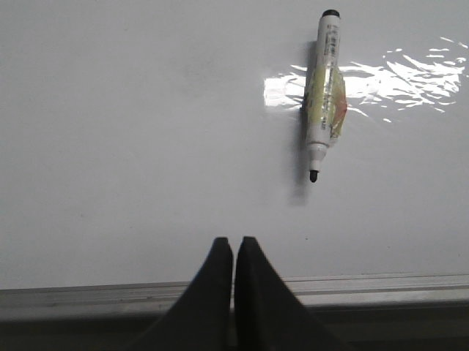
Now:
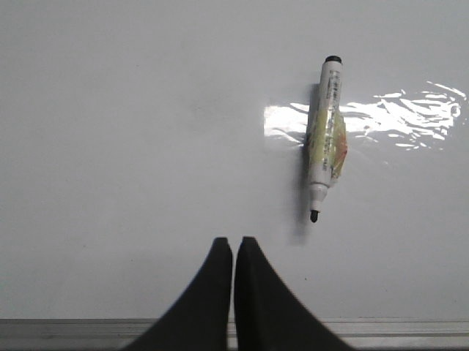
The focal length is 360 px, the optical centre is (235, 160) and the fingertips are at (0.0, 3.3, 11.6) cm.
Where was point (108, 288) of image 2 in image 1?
[108, 256]
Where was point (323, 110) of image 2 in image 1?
[321, 67]
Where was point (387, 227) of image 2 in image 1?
[388, 184]
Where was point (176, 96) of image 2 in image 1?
[168, 60]
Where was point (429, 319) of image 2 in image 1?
[432, 273]
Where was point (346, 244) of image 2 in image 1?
[346, 203]
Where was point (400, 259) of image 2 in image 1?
[402, 216]
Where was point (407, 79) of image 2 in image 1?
[409, 33]
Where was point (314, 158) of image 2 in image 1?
[312, 117]
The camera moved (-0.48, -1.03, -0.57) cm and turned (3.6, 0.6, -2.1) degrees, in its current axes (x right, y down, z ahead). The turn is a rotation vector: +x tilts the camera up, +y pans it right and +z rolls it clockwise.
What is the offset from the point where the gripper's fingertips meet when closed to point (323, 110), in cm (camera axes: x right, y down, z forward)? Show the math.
Match in image 1: (321, 67)
Lens distortion: small
Corrected for the turn = (321, 67) rotated by (-3.6, -0.6, 2.1) degrees = (319, 94)
Parallax in y = 94 - 110 = -16 px
Pixels from centre = 94 - 160 = -66 px
Depth = (focal length · move down - pixels from centre · move ahead) / parallax = (360 · (-1.03) - (-66) · (-0.57)) / (-16) = (-370.8 - 37.62) / (-16) = -408.42 / (-16) = 25.5 cm
Right of the camera = (x - centre x) · depth / focal length = (323 - 235) · 25.5 / 360 = 6.2 cm
Down from the camera = (y - centre y) · depth / focal length = (110 - 160) · 25.5 / 360 = -3.5 cm
Offset = (right, down, depth) - fingertips = (6.2, -3.5, 25.5) - (0.0, 3.3, 11.6) = (6.2, -6.8, 13.9) cm
Between the fingers? no
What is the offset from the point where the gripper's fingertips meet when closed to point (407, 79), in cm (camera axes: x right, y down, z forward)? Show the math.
Match in image 1: (409, 33)
Lens distortion: small
Corrected for the turn = (409, 33) rotated by (-3.6, -0.6, 2.1) degrees = (405, 65)
Parallax in y = 65 - 79 = -14 px
Pixels from centre = 65 - 160 = -95 px
Depth = (focal length · move down - pixels from centre · move ahead) / parallax = (360 · (-1.03) - (-95) · (-0.57)) / (-14) = (-370.8 - 54.15) / (-14) = -424.95 / (-14) = 30.4 cm
Right of the camera = (x - centre x) · depth / focal length = (407 - 235) · 30.4 / 360 = 14.5 cm
Down from the camera = (y - centre y) · depth / focal length = (79 - 160) · 30.4 / 360 = -6.8 cm
Offset = (right, down, depth) - fingertips = (14.5, -6.8, 30.4) - (0.0, 3.3, 11.6) = (14.5, -10.1, 18.8) cm
Between the fingers? no
